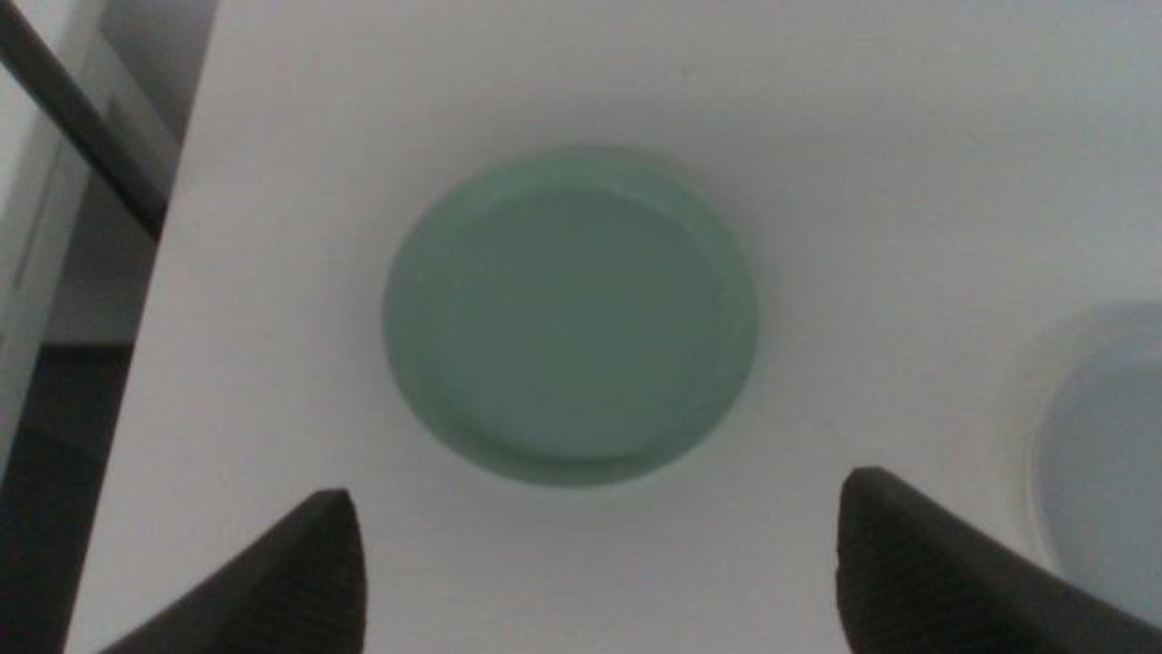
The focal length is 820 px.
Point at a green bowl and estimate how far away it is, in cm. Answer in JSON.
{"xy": [567, 317], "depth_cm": 41.6}
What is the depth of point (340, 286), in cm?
42.4
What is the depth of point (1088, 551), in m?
0.36
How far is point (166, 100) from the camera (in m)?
0.65
